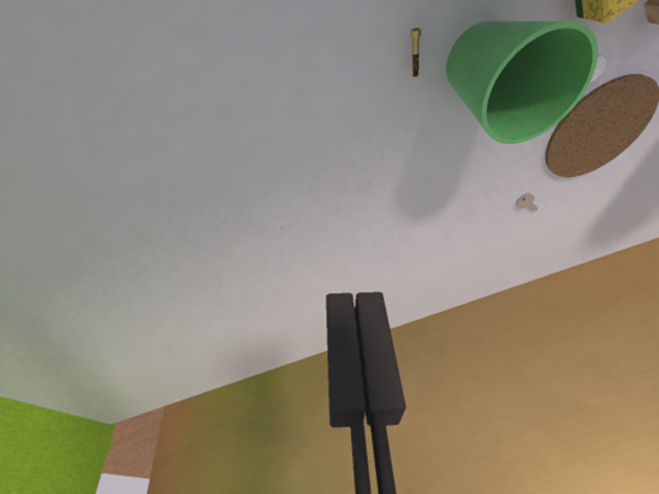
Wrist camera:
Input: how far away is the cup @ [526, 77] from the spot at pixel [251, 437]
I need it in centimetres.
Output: 73.9 cm
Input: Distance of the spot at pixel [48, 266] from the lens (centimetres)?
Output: 31.2 cm
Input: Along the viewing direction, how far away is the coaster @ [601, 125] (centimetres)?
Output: 30.1 cm
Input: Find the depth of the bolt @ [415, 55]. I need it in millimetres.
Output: 227 mm
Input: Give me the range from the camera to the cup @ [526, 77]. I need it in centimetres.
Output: 22.6 cm
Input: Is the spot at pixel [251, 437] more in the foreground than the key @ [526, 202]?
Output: nope
